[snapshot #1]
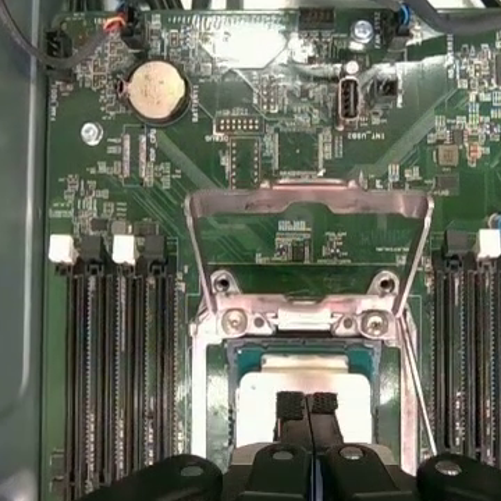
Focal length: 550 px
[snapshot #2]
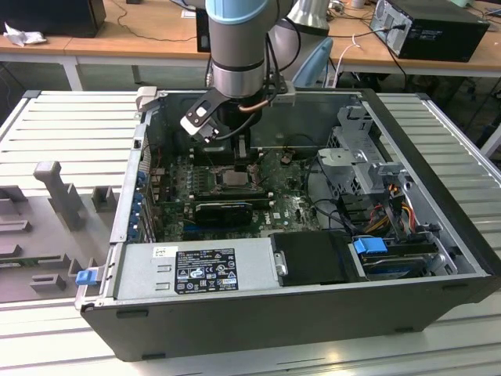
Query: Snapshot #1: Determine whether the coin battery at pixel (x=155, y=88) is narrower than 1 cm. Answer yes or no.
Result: No.
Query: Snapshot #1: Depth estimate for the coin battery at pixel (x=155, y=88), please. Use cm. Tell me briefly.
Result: 18.7 cm from the camera.
